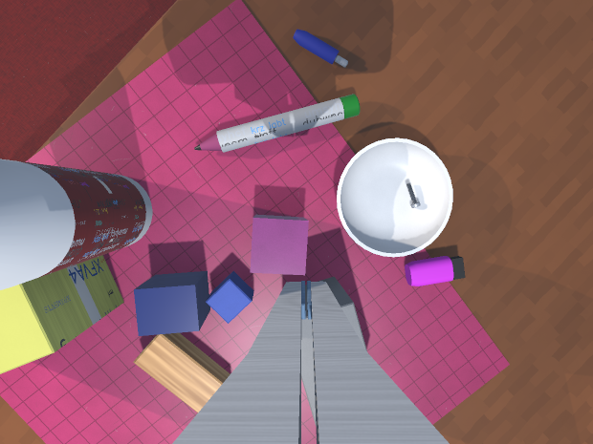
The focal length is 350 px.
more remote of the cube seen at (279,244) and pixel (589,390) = pixel (589,390)
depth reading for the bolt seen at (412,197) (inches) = 12
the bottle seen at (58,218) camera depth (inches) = 7
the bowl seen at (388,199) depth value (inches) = 12
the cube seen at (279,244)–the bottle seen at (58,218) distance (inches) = 5
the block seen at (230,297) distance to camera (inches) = 11
